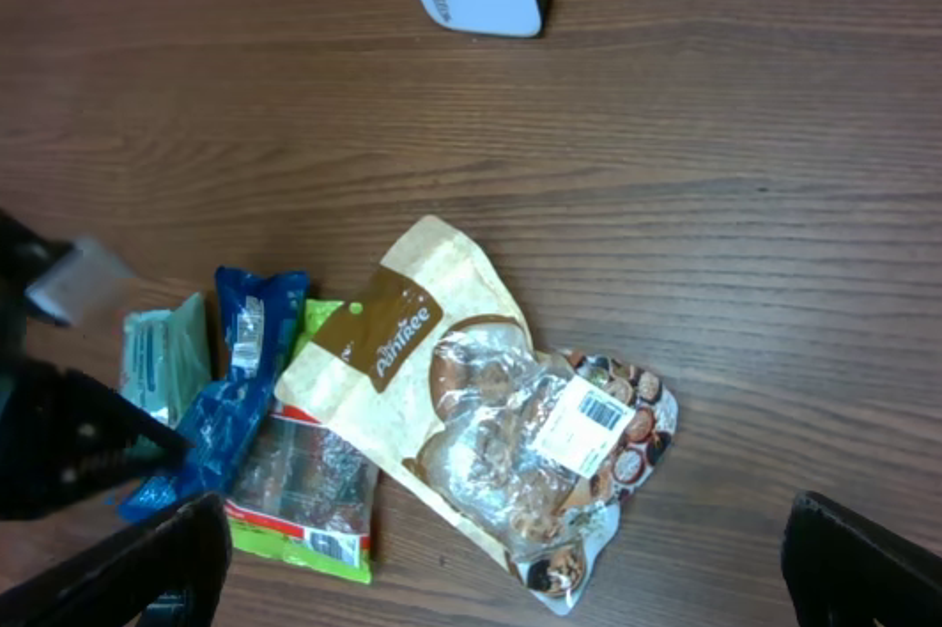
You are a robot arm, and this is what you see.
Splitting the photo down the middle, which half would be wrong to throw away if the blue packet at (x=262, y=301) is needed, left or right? left
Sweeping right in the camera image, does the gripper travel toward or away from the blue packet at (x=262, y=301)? away from
